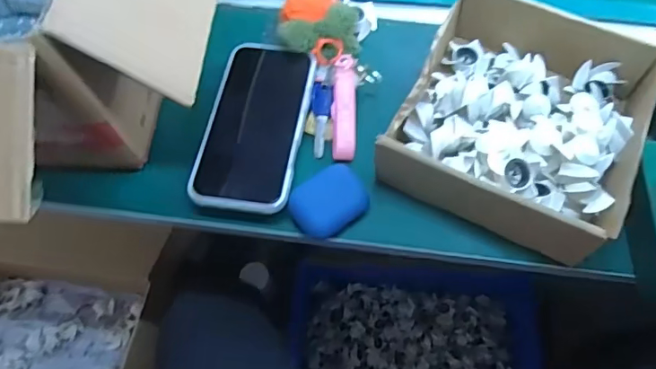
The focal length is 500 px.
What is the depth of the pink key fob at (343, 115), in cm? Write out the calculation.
Edge pixels: (344, 54), (343, 162)
Real size ≈ 10.0 cm
Size in pixels = √((344 - 343)² + (162 - 54)²) = 108 px
Depth = focal length × real size / size in pixels = 500 × 10.0 / 108 = 46.3 cm
